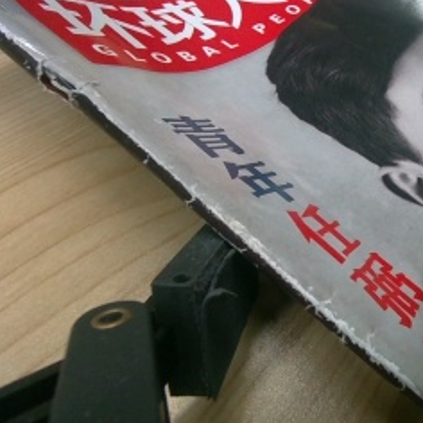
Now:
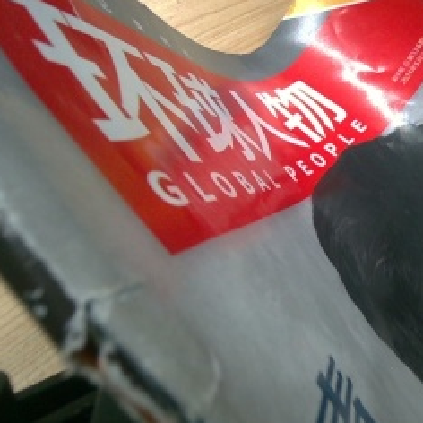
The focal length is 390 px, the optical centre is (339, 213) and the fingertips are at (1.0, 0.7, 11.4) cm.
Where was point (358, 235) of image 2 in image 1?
[317, 56]
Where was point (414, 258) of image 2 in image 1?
[370, 69]
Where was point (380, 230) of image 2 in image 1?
[341, 51]
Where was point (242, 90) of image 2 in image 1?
out of view
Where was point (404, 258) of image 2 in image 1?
[359, 69]
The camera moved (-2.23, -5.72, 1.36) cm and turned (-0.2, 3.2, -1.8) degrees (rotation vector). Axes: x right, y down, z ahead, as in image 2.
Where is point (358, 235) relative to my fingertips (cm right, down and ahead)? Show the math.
Match in image 1: (317, 56)
Lens distortion: small
Without the rotation = (317, 56) rotated by (0.2, -3.2, 1.8) degrees = (300, 53)
Shift in y = 53 - 235 = -182 px
Pixels from centre = 53 - 213 = -160 px
Depth = (focal length * move down - pixels from centre * move ahead) / shift = (390 * (-5.72) - (-160) * 1.36) / (-182) = (-2230.8 - (-217.6)) / (-182) = -2013.2 / (-182) = 11.1 cm
Right of the camera = (x - centre x) * depth / focal length = (358 - 339) * 11.1 / 390 = 0.5 cm
Down from the camera = (y - centre y) * depth / focal length = (235 - 213) * 11.1 / 390 = 0.6 cm
Offset = (right, down, depth) - fingertips = (0.5, 0.6, 11.1) - (1.0, 0.7, 11.4) = (-0.5, -0.1, -0.3) cm
Between the fingers? yes
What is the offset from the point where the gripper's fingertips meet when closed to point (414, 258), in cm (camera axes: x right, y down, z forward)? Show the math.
Match in image 1: (370, 69)
Lens distortion: small
Without the rotation = (370, 69) rotated by (0.2, -3.2, 1.8) degrees = (353, 69)
Shift in y = 69 - 258 = -189 px
Pixels from centre = 69 - 213 = -144 px
Depth = (focal length * move down - pixels from centre * move ahead) / shift = (390 * (-5.72) - (-144) * 1.36) / (-189) = (-2230.8 - (-195.84)) / (-189) = -2034.96 / (-189) = 10.8 cm
Right of the camera = (x - centre x) * depth / focal length = (414 - 339) * 10.8 / 390 = 2.1 cm
Down from the camera = (y - centre y) * depth / focal length = (258 - 213) * 10.8 / 390 = 1.2 cm
Offset = (right, down, depth) - fingertips = (2.1, 1.2, 10.8) - (1.0, 0.7, 11.4) = (1.1, 0.5, -0.6) cm
Between the fingers? yes
